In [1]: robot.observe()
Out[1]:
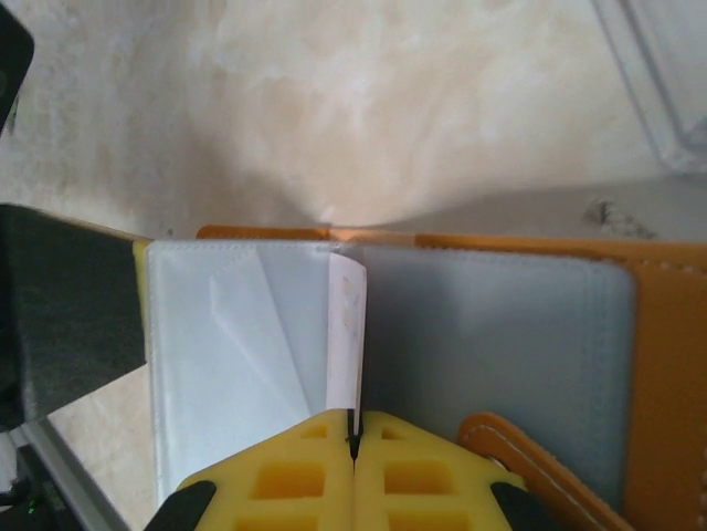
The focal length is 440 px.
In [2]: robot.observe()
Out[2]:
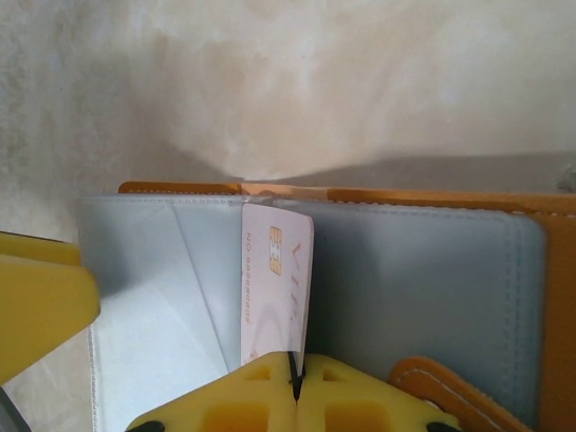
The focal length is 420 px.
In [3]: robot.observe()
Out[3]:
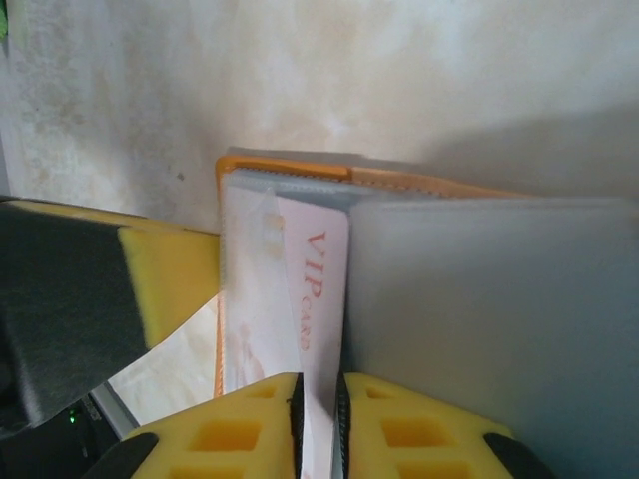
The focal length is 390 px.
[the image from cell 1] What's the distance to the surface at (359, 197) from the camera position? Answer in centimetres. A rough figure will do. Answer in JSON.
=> {"result_cm": 12}
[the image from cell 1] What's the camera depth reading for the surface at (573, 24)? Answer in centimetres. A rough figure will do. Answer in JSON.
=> {"result_cm": 8}
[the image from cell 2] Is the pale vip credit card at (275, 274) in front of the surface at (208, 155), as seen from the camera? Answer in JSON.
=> {"result": true}
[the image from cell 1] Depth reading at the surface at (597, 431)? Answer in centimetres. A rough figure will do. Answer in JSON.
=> {"result_cm": 6}
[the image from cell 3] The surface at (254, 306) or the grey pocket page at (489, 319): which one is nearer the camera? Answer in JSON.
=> {"result": "grey pocket page at (489, 319)"}
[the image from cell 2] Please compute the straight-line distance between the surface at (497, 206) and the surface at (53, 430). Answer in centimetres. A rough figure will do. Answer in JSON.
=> {"result_cm": 30}
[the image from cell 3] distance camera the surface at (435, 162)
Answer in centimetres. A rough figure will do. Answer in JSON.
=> {"result_cm": 8}
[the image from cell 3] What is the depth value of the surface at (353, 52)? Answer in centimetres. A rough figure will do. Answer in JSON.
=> {"result_cm": 9}
